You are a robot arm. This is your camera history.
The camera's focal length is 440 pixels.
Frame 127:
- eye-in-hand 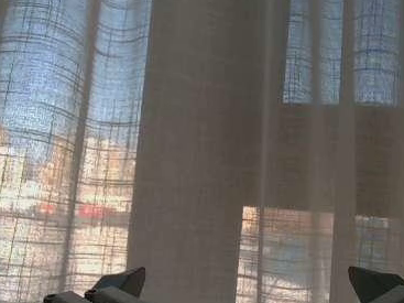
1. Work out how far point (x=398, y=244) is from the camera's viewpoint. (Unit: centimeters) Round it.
289 centimetres
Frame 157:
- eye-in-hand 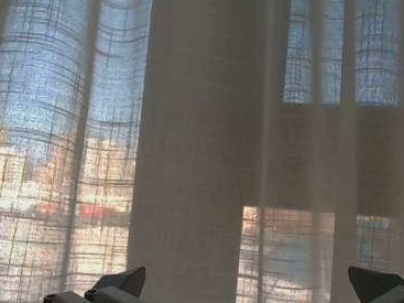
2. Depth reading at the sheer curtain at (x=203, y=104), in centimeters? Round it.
339 centimetres
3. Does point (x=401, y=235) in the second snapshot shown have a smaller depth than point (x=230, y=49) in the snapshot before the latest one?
Yes
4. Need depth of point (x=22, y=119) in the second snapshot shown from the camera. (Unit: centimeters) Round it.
312 centimetres
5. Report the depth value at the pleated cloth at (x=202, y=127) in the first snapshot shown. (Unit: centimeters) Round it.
335 centimetres
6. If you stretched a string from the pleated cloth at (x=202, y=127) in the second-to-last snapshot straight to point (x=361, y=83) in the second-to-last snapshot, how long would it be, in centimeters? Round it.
122 centimetres
